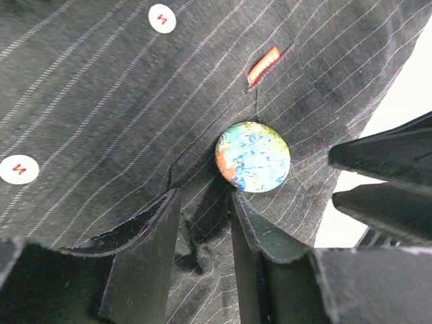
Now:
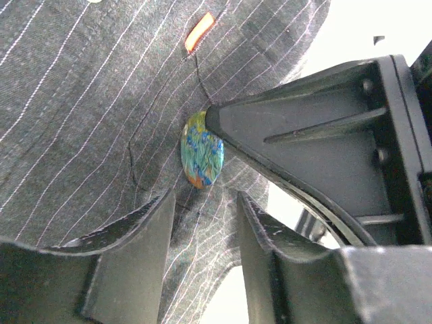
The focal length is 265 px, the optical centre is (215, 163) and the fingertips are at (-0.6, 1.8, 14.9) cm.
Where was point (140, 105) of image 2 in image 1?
[191, 132]
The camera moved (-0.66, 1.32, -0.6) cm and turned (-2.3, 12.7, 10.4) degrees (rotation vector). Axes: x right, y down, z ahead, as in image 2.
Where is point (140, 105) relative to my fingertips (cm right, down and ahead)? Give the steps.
Same point in image 1: (191, 132)
Lens distortion: small
Corrected for the turn = (191, 132) rotated by (2.3, -12.7, -10.4) degrees = (123, 130)
Parallax in y = 130 - 105 = 25 px
Pixels from centre = 130 - 163 = -33 px
Depth = (focal length * move down - pixels from centre * move ahead) / parallax = (265 * 1.32 - (-33) * (-0.6)) / 25 = (349.8 - 19.8) / 25 = 330 / 25 = 13.2 cm
Right of the camera = (x - centre x) * depth / focal length = (140 - 215) * 13.2 / 265 = -3.7 cm
Down from the camera = (y - centre y) * depth / focal length = (105 - 163) * 13.2 / 265 = -2.9 cm
Offset = (right, down, depth) - fingertips = (-3.7, -2.9, 13.2) - (-0.6, 1.8, 14.9) = (-3.1, -4.7, -1.7) cm
Would closing now pinch that exact spot? no
